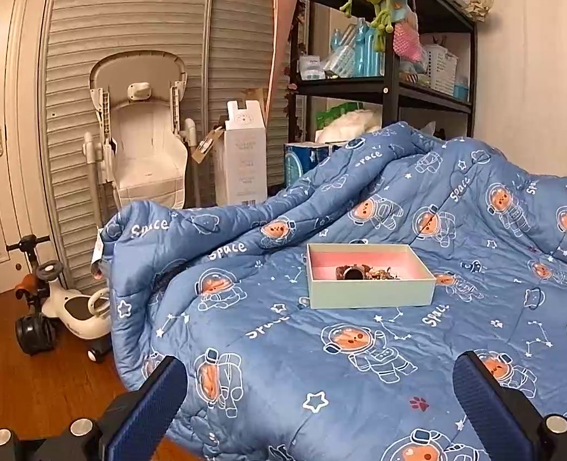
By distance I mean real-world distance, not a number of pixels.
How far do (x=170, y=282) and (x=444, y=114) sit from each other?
5.313 ft

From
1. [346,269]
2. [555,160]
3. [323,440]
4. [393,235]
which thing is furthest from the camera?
[555,160]

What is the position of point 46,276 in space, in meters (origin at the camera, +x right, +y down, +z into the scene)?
(-1.113, 0.179, 1.258)

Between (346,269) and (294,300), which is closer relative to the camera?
(294,300)

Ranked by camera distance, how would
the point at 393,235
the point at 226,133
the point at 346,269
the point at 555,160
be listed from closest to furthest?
the point at 346,269
the point at 393,235
the point at 226,133
the point at 555,160

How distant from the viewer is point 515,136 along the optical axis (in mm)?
1292

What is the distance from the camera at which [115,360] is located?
474mm

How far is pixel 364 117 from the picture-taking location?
1.101 meters

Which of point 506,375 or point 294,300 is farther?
point 294,300

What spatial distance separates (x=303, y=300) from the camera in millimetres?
522

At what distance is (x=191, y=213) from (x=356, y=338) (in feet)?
1.273

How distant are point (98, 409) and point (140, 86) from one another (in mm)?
1318

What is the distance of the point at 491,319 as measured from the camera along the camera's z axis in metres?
0.446

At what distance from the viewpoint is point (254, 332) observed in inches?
16.88

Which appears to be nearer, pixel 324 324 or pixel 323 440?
pixel 323 440

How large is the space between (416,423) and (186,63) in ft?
5.975

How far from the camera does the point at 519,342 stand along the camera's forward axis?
0.387 m

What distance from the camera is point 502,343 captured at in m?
0.392

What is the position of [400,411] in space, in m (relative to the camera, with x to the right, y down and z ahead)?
(0.118, 0.186, 0.291)

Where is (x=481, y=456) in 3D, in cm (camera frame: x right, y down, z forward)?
(18.2, 21.2, 21.9)

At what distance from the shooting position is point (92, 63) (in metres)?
1.261

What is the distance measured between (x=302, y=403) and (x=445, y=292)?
35.0cm

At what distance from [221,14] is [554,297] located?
1.983 metres
